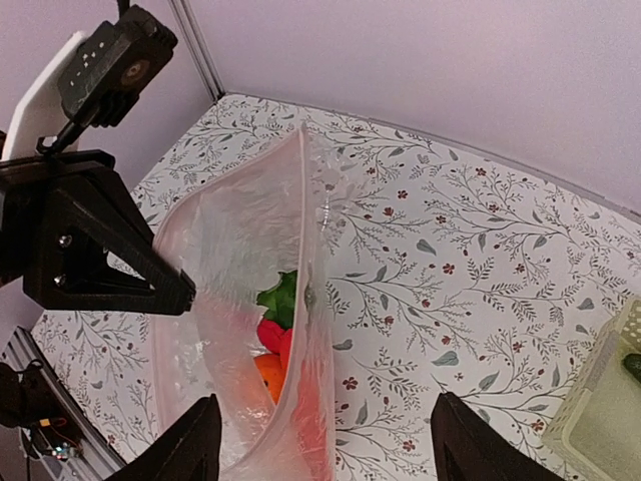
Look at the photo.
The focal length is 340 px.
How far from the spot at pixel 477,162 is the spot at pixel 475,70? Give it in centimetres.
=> 15.8 cm
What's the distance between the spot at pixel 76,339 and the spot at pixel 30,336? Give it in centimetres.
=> 15.4 cm
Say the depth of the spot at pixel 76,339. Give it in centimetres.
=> 47.0 cm
